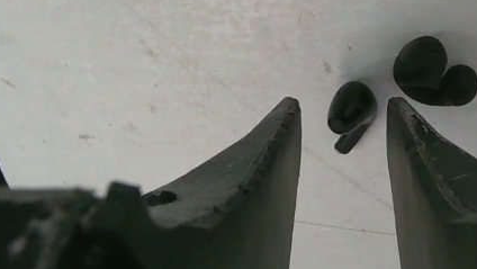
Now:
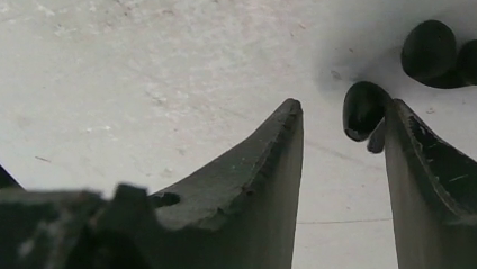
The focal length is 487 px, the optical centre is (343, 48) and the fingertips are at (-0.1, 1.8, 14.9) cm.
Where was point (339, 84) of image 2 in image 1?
[328, 77]
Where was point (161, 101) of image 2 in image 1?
[152, 52]
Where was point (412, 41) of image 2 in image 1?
[409, 50]
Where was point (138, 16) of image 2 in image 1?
out of view
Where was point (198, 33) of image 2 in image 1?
out of view
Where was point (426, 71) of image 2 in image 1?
[416, 80]
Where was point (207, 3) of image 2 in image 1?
out of view
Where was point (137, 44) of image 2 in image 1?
out of view
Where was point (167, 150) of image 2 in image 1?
[139, 103]
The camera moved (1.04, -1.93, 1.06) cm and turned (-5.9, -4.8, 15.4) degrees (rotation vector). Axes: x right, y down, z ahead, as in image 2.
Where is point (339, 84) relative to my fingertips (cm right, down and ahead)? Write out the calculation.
Match in image 1: (328, 77)
Lens distortion: small
Without the rotation = (328, 77) rotated by (5.9, 4.8, -15.4) degrees = (370, 25)
Parallax in y = 25 - 84 = -59 px
Pixels from centre = 25 - 48 = -23 px
Depth = (focal length · move down - pixels from centre · move ahead) / parallax = (487 · (-1.93) - (-23) · 1.06) / (-59) = (-939.91 - (-24.38)) / (-59) = -915.53 / (-59) = 15.5 cm
Right of the camera = (x - centre x) · depth / focal length = (339 - 343) · 15.5 / 487 = -0.1 cm
Down from the camera = (y - centre y) · depth / focal length = (84 - 48) · 15.5 / 487 = 1.1 cm
Offset = (right, down, depth) - fingertips = (-0.1, 1.1, 15.5) - (-0.1, 1.8, 14.9) = (0.0, -0.7, 0.6) cm
If I closed now, would that point be between the fingertips? maybe
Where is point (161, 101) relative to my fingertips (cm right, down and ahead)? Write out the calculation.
Match in image 1: (152, 52)
Lens distortion: small
Without the rotation = (152, 52) rotated by (5.9, 4.8, -15.4) degrees = (198, 47)
Parallax in y = 47 - 101 = -54 px
Pixels from centre = 47 - 48 = -1 px
Depth = (focal length · move down - pixels from centre · move ahead) / parallax = (487 · (-1.93) - (-1) · 1.06) / (-54) = (-939.91 - (-1.06)) / (-54) = -938.85 / (-54) = 17.4 cm
Right of the camera = (x - centre x) · depth / focal length = (161 - 343) · 17.4 / 487 = -6.5 cm
Down from the camera = (y - centre y) · depth / focal length = (101 - 48) · 17.4 / 487 = 1.9 cm
Offset = (right, down, depth) - fingertips = (-6.5, 1.9, 17.4) - (-0.1, 1.8, 14.9) = (-6.4, 0.1, 2.5) cm
If I closed now, would that point be between the fingertips? no
